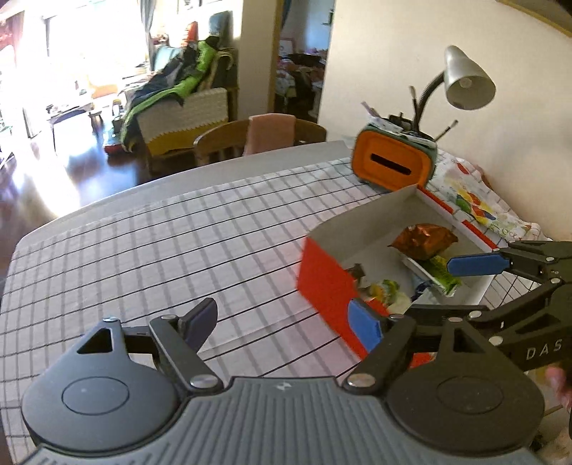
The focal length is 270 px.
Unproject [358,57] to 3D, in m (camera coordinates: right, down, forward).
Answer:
(0.325, -0.789, 0.941)

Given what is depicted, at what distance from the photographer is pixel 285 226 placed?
0.495 meters

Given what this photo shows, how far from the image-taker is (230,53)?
1701 millimetres

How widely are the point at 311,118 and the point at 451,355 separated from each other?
11.155 feet

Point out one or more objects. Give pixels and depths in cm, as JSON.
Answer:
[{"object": "tabletop", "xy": [179, 233], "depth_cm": 46.0}]

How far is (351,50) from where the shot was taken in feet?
3.106

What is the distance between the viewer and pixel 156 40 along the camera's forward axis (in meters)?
3.077

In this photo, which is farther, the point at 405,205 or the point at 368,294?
the point at 405,205

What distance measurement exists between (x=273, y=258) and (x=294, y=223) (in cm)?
9.6

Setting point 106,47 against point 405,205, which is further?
point 106,47

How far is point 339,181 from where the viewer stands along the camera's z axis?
62.5cm

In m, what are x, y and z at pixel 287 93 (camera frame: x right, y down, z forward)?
(0.054, -1.908, 3.160)

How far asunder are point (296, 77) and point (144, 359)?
11.951 ft

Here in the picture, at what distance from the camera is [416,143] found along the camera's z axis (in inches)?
19.46

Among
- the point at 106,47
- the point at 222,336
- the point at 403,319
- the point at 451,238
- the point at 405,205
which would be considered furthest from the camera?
the point at 106,47

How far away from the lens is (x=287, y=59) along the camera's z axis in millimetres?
3224

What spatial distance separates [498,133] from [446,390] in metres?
0.940

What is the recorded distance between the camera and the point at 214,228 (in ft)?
1.562
